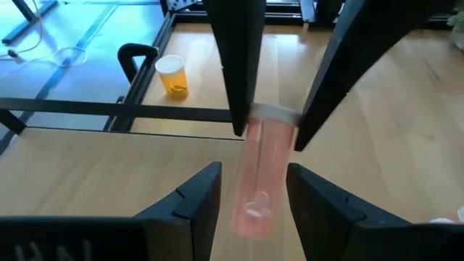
how much distance between gripper fingers and the black shelf post at (x=140, y=80)
Give it in cm. -> 37.6
Gripper vs the orange bottle at (x=172, y=76) in the camera picture: move up or move down to point straight at it? -> up
Is the gripper going to be short of the orange bottle at (x=172, y=76) even after moving 40 centimetres in the direction it points? Return a boolean. -> false
Do I correct left or right to get aligned with the orange bottle at (x=172, y=76)? -> left
